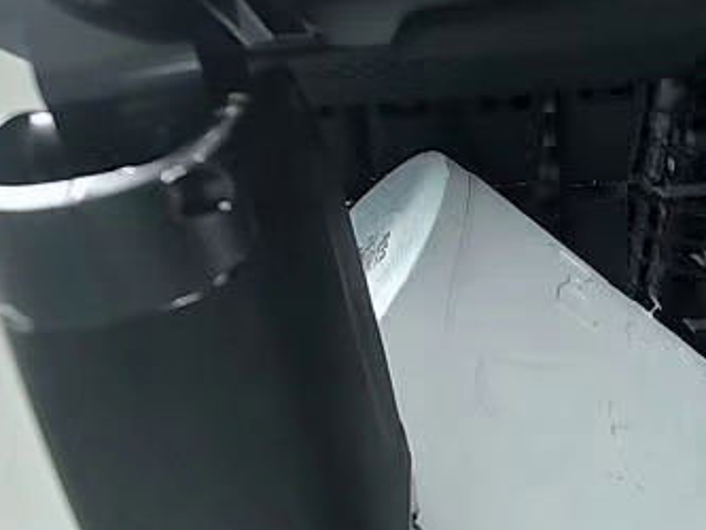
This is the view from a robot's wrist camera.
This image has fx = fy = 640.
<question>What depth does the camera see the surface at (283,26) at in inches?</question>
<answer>2.2 in</answer>
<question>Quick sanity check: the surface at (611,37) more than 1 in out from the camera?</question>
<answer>Yes</answer>
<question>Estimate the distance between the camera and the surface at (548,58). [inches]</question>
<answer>3.3 in</answer>
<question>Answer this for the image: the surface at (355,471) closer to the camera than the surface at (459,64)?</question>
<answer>Yes</answer>
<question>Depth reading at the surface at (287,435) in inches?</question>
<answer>2.5 in</answer>
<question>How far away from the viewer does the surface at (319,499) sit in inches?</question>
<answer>2.6 in</answer>
